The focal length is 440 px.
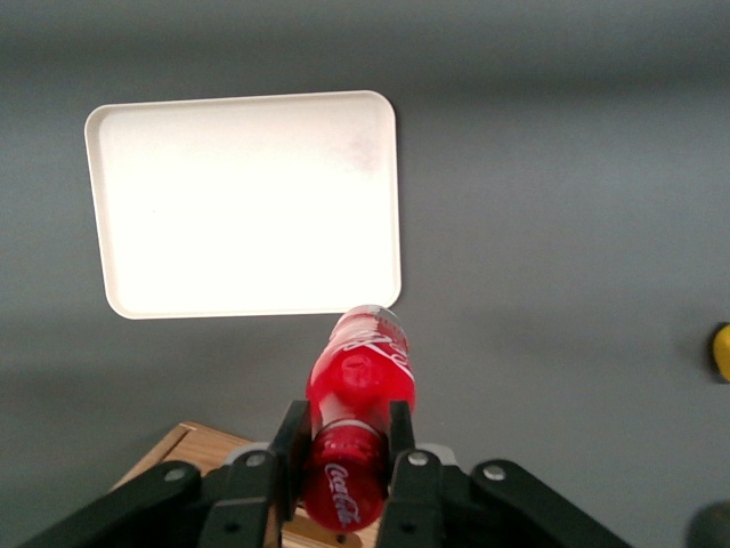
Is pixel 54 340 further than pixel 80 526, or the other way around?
pixel 54 340

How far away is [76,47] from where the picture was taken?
526 mm

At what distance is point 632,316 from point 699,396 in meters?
0.146

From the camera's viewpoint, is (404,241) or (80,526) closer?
(80,526)

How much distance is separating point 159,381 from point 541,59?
0.633 m

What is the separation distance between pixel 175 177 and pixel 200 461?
0.349 meters

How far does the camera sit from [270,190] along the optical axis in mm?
546

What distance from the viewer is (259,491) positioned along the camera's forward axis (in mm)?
97

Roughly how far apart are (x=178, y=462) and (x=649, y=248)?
0.596 m

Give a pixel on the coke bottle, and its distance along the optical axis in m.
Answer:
[358,394], 0.173 m

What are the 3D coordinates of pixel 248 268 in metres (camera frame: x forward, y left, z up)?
(0.561, 0.156, 0.007)

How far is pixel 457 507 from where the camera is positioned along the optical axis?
0.317 feet

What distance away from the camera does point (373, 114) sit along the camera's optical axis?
1.734 feet

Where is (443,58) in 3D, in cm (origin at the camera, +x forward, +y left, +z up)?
(51.8, -8.6, 25.6)

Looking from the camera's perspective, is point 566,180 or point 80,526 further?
point 566,180

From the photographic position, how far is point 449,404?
58.3 cm

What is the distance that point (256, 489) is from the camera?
97mm

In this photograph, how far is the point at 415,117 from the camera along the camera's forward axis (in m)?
0.529
